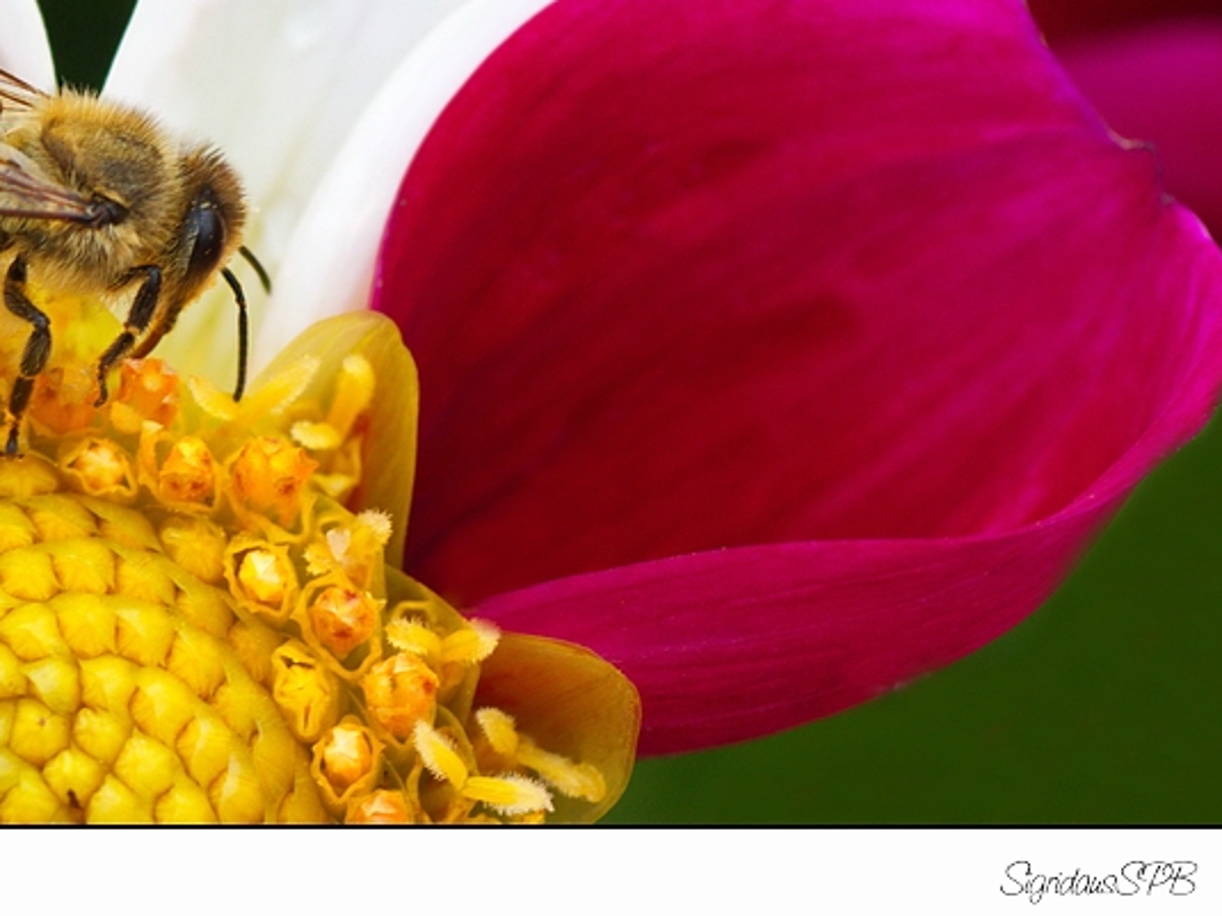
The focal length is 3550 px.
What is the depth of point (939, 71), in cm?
8.0
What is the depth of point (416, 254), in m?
0.082
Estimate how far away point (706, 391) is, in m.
0.082
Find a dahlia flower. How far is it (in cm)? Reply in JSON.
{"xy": [414, 122], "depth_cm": 8.2}
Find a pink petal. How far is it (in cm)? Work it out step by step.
Pixel: (782, 325)
Opposite edges: (419, 455), (1159, 195)
Size in the image = √((1159 - 419)² + (455 - 195)²) = 784 px
True size ≈ 1.8 cm
Distance from the camera = focal length × true size / size in the image = 3550 × 1.8 / 784 = 8.2 cm
